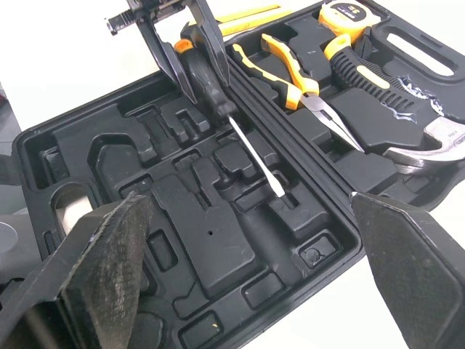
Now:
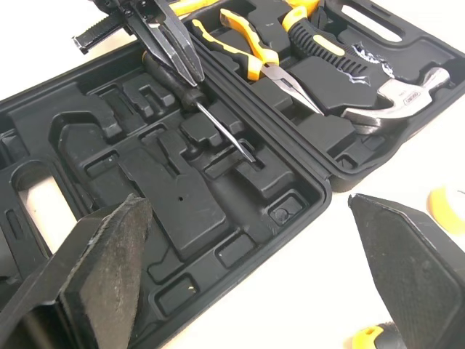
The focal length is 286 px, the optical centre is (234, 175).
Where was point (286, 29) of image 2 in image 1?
[328, 57]
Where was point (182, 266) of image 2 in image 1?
[207, 303]
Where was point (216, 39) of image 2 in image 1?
[255, 65]
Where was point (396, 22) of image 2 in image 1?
[448, 55]
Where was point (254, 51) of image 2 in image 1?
[294, 79]
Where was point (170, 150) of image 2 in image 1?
[202, 180]
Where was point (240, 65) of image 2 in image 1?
[278, 94]
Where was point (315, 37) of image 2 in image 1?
[359, 68]
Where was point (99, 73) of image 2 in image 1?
[139, 95]
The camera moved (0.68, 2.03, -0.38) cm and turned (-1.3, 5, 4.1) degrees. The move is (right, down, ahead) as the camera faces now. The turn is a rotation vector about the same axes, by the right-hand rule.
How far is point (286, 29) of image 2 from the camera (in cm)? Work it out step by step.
In image 1: (328, 57)
Lens distortion: small
Without the rotation = (328, 57) rotated by (1.3, -5, -4.1) degrees = (293, 47)
Parallax in y = 47 - 29 = 18 px
Pixels from centre = 47 - 175 = -128 px
Depth = (focal length × move down - pixels from centre × move ahead) / parallax = (286 × 2.03 - (-128) × (-0.38)) / 18 = (580.58 - 48.64) / 18 = 531.94 / 18 = 29.6 cm
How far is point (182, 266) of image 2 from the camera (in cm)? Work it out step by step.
In image 1: (207, 303)
Lens distortion: small
Without the rotation = (207, 303) rotated by (1.3, -5, -4.1) degrees = (191, 299)
Parallax in y = 299 - 266 = 33 px
Pixels from centre = 299 - 175 = 124 px
Depth = (focal length × move down - pixels from centre × move ahead) / parallax = (286 × 2.03 - 124 × (-0.38)) / 33 = (580.58 - (-47.12)) / 33 = 627.7 / 33 = 19.0 cm
